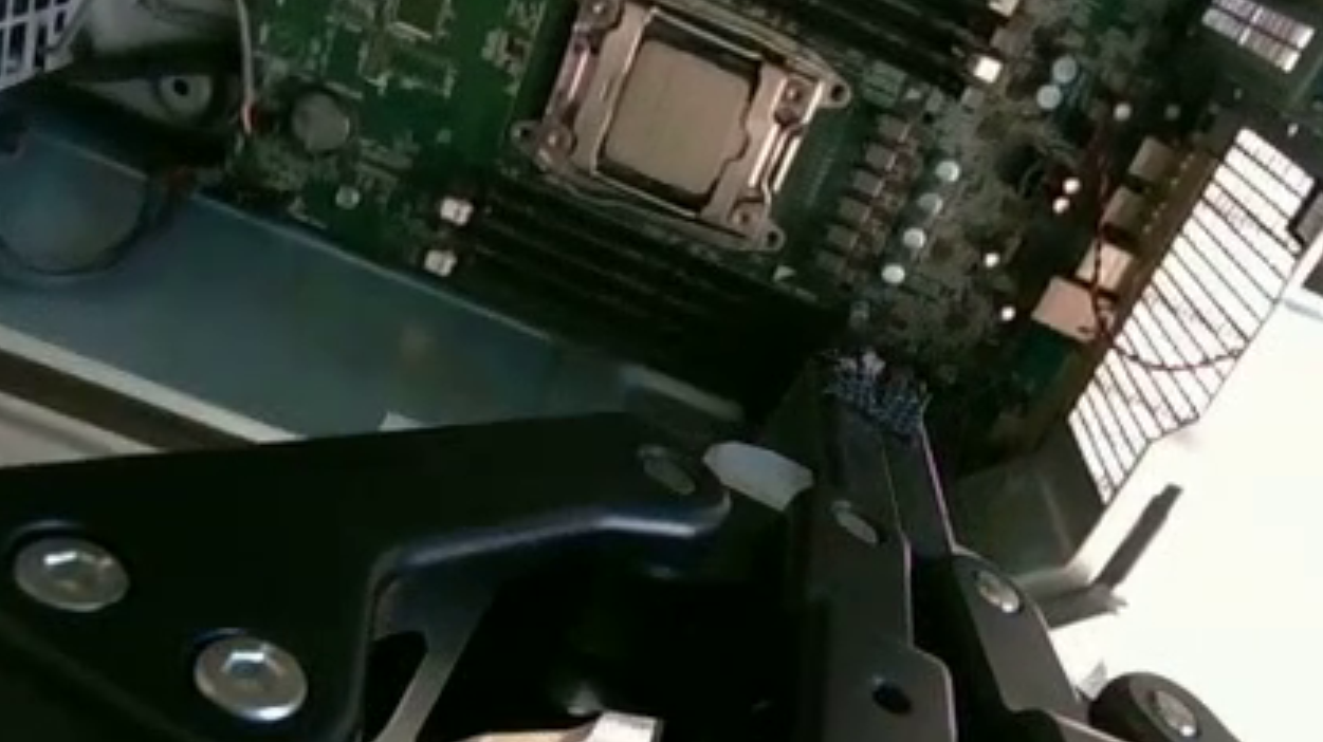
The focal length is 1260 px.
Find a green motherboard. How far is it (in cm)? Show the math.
Location: (728, 68)
Opposite edges: (264, 85), (1204, 85)
Size in pixels = 1204 - 264 = 940 px
Physical size ~ 31.8 cm
Depth = focal length * physical size / size in pixels = 1260 * 31.8 / 940 = 42.6 cm
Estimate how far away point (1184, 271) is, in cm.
38.4
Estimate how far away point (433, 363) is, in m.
0.418
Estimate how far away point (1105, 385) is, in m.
0.421
